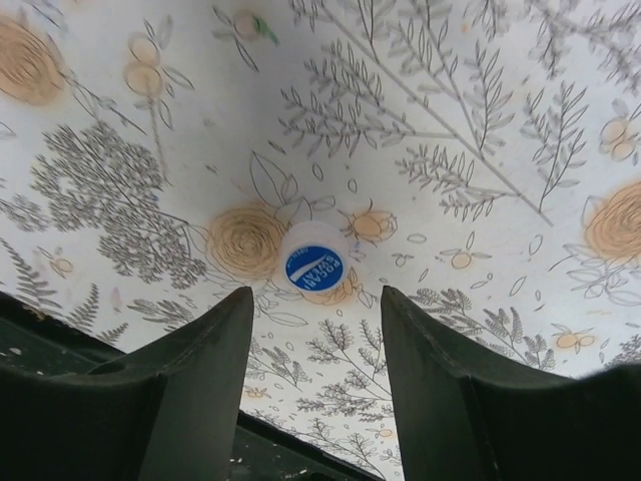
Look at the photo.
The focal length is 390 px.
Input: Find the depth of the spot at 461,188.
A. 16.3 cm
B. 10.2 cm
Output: A
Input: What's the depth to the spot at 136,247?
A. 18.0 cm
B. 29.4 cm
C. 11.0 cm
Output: A
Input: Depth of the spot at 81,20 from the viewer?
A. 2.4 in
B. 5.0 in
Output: B
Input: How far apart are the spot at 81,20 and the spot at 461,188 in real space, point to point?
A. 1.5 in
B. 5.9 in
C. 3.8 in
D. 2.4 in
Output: B
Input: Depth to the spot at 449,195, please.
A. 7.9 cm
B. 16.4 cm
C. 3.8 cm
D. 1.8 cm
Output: B
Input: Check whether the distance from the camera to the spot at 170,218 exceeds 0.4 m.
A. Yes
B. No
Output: B
